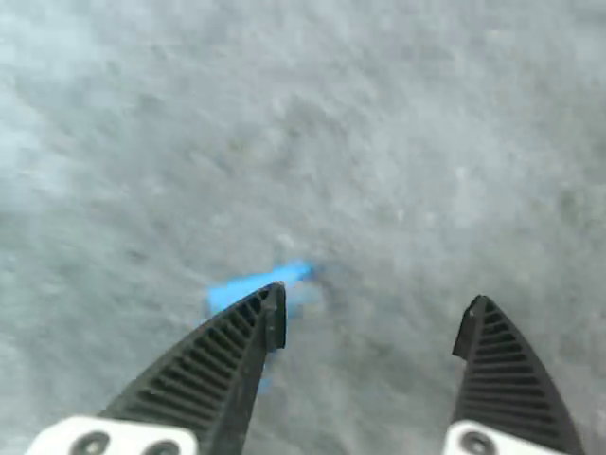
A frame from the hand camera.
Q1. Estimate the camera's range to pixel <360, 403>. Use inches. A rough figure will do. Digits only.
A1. 6

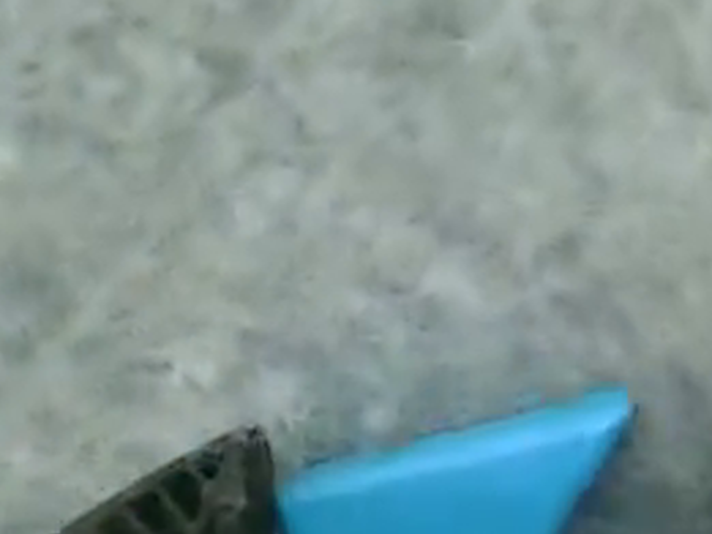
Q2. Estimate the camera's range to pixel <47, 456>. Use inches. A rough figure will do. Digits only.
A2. 5

